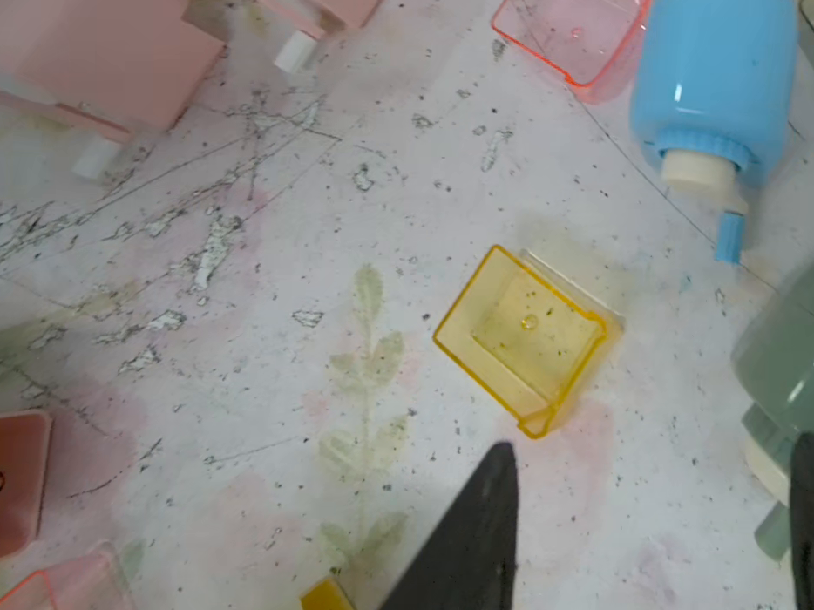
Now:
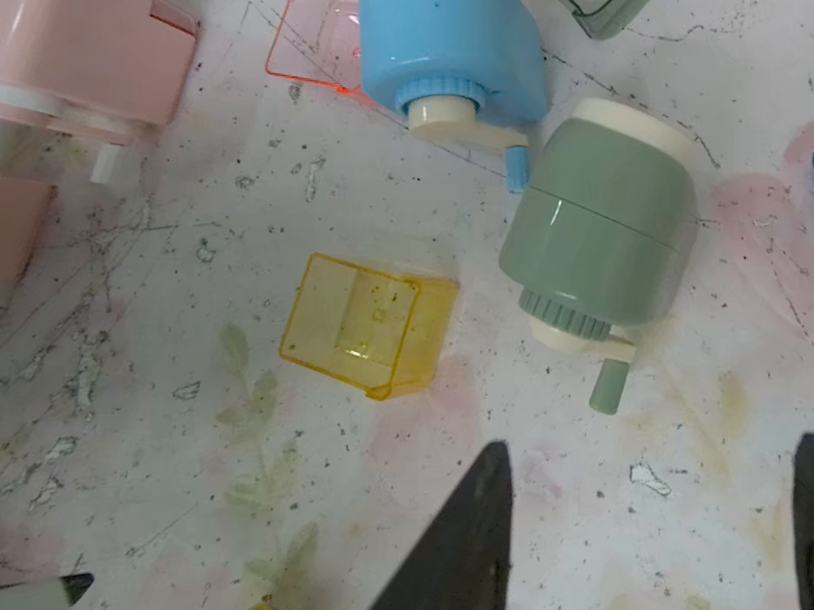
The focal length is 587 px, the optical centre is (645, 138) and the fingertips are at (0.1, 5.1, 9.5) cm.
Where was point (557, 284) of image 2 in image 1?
[804, 423]
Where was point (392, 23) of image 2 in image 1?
[688, 59]
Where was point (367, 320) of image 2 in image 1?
[514, 323]
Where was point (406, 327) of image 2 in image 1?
[578, 366]
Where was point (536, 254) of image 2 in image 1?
[793, 384]
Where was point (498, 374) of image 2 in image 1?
[639, 441]
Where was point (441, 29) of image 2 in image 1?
[747, 89]
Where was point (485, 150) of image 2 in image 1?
[697, 202]
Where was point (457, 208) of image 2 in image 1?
[639, 243]
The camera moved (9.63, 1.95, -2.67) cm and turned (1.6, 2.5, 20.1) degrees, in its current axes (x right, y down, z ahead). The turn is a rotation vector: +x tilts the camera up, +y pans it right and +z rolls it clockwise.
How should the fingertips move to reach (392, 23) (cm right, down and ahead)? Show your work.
In image 1: (688, 59)
Lens distortion: small
Without the rotation = (688, 59) rotated by (-1.6, -2.5, -20.1) degrees = (636, 70)
Parallax in x = 636 - 392 = 244 px
Pixels from centre = 636 - 645 = -9 px
Depth = (focal length * move right - pixels from centre * move ahead) / parallax = (587 * 9.63 - (-9) * (-2.67)) / 244 = (5652.81 - 24.03) / 244 = 5628.78 / 244 = 23.1 cm
Right of the camera: about -10.0 cm
Down from the camera: about -4.2 cm
Offset = (right, down, depth) - fingertips = (-10.0, -4.2, 23.1) - (0.1, 5.1, 9.5) = (-10.1, -9.3, 13.6) cm
Between the fingers? no
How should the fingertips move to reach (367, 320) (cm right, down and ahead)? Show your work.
In image 1: (514, 323)
Lens distortion: small
Without the rotation = (514, 323) rotated by (-1.6, -2.5, -20.1) degrees = (562, 382)
Parallax in x = 562 - 367 = 195 px
Pixels from centre = 562 - 645 = -83 px
Depth = (focal length * move right - pixels from centre * move ahead) / parallax = (587 * 9.63 - (-83) * (-2.67)) / 195 = (5652.81 - 221.61) / 195 = 5431.2 / 195 = 27.9 cm
Right of the camera: about -13.2 cm
Down from the camera: about 8.0 cm
Offset = (right, down, depth) - fingertips = (-13.2, 8.0, 27.9) - (0.1, 5.1, 9.5) = (-13.3, 2.9, 18.4) cm
Between the fingers? no
